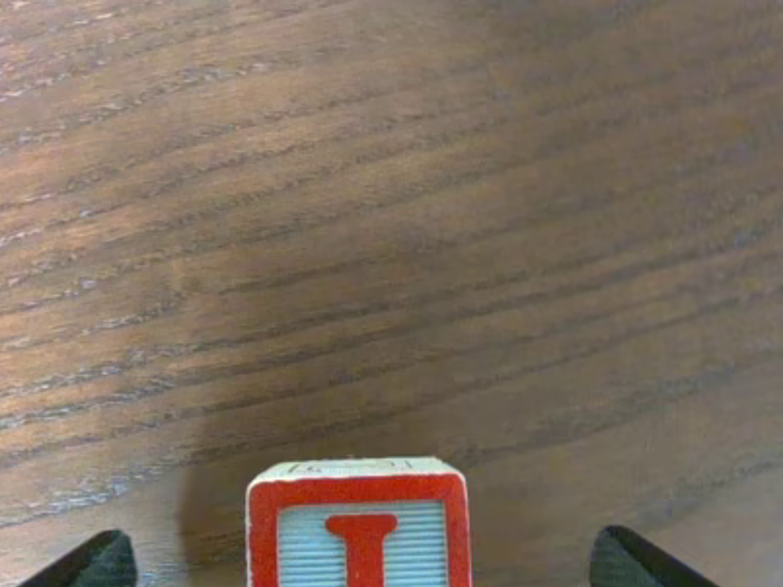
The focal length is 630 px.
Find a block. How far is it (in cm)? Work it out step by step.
Location: (357, 523)
Edge pixels: (248, 584), (470, 577)
Size in pixels = √((470 − 248)² + (584 − 577)²) = 222 px
Physical size ≈ 2.9 cm
Distance from the camera = focal length × physical size / size in pixels = 630 × 2.9 / 222 = 8.2 cm
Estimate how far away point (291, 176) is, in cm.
12.0
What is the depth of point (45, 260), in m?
0.118
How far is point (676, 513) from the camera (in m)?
0.114
